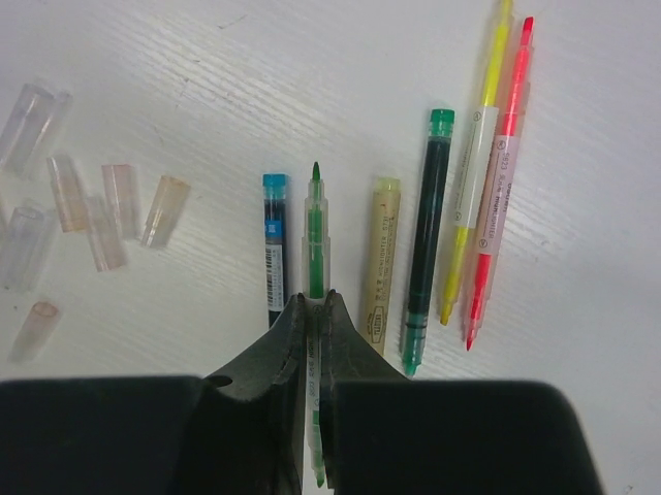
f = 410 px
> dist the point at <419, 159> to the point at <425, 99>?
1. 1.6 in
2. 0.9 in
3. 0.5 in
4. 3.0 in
2
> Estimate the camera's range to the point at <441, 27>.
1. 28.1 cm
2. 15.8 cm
2
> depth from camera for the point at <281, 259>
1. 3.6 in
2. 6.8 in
2
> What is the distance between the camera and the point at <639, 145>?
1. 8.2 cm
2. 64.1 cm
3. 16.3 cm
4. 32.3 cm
3
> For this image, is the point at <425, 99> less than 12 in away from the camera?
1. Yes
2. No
1
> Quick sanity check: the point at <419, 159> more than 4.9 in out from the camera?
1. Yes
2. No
1
